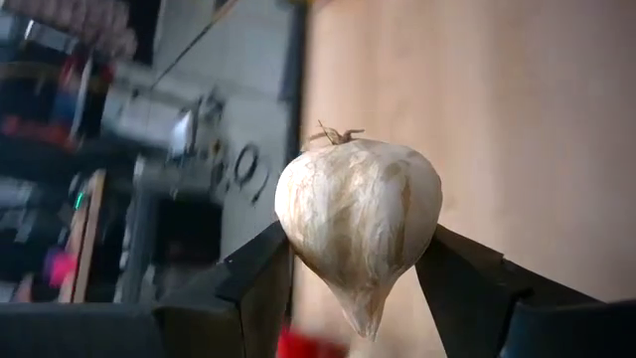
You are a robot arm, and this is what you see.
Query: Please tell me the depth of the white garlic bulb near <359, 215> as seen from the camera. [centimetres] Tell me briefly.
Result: Roughly 8 cm.
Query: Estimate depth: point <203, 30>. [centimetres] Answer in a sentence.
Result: That's 361 cm.
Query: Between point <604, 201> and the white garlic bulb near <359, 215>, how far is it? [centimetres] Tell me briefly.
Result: Roughly 28 cm in a straight line.
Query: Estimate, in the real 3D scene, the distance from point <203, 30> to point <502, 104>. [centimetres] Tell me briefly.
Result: Roughly 397 cm in a straight line.
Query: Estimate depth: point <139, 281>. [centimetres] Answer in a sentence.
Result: It's about 226 cm away.
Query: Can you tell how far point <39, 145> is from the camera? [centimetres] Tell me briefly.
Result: Looks like 275 cm.
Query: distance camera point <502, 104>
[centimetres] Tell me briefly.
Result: 32 cm or so.
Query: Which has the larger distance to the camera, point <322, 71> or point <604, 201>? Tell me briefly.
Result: Farther: point <322, 71>
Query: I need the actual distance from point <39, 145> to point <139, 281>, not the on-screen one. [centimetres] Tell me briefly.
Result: Close to 161 cm.
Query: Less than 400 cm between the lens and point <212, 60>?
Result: yep
